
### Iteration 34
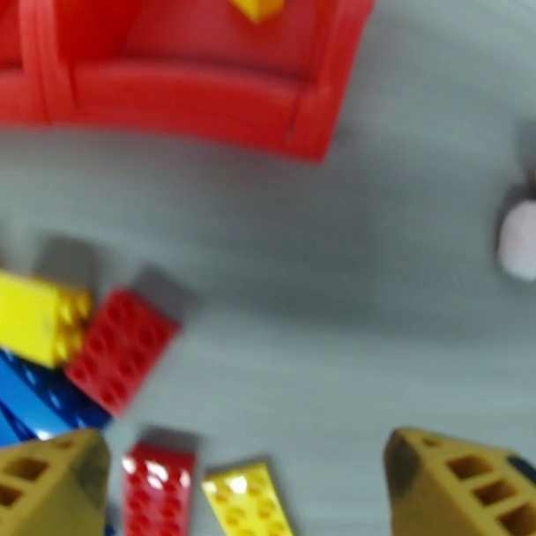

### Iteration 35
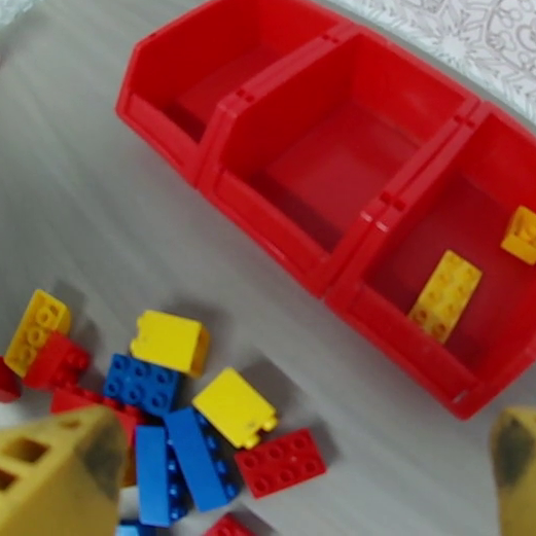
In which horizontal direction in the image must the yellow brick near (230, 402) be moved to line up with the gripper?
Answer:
Right
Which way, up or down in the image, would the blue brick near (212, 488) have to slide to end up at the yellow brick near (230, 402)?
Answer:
Up
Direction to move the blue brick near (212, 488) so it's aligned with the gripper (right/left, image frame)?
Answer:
Right
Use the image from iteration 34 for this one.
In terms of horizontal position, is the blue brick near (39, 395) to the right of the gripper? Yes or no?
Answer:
No
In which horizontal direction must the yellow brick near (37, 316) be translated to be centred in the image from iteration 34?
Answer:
Right
